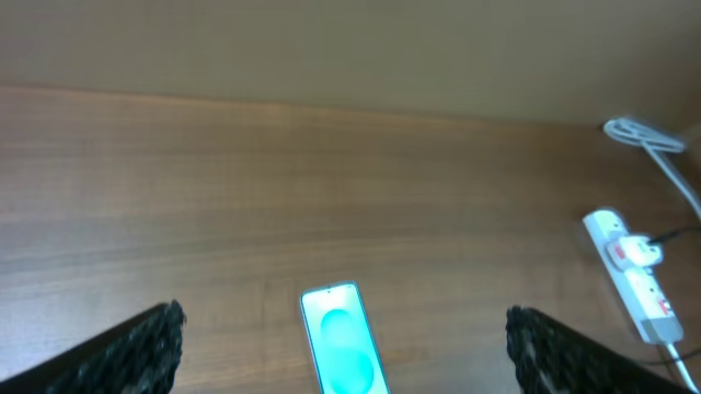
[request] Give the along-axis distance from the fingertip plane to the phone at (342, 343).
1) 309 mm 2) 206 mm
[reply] 2
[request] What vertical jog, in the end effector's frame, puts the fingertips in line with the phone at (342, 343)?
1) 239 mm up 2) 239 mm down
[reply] 2
